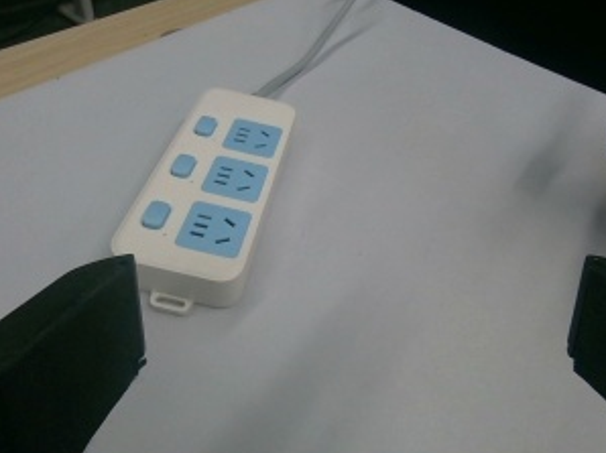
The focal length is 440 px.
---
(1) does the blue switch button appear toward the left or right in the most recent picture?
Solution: left
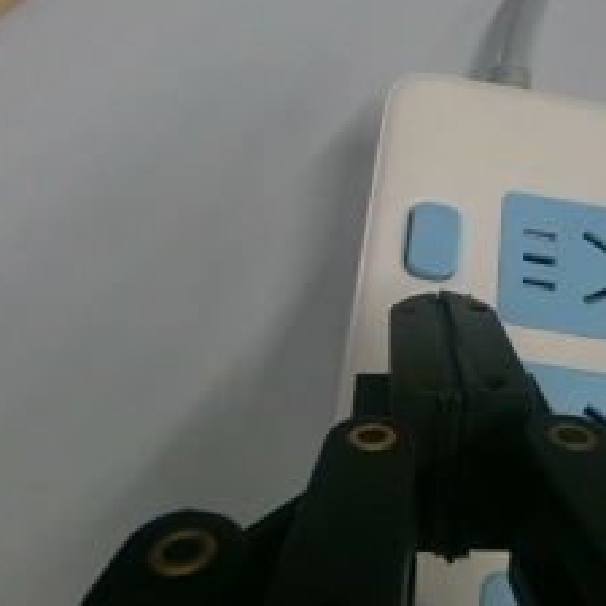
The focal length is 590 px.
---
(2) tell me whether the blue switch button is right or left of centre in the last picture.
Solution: right
